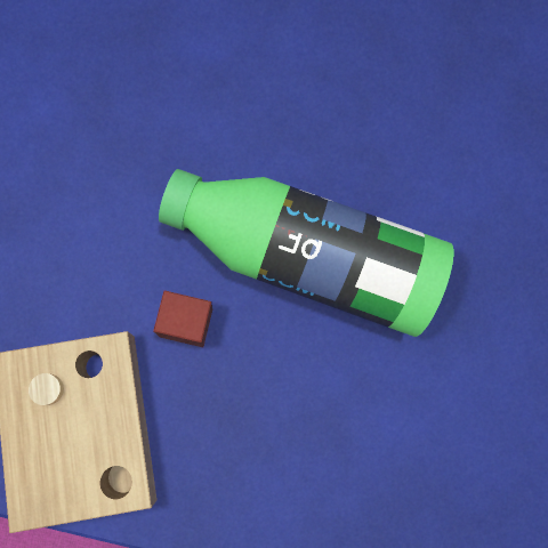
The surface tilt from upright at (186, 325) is 90°.
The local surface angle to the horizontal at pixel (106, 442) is 0°.
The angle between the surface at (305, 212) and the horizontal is 19°.
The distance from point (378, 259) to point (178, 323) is 10.3 cm.
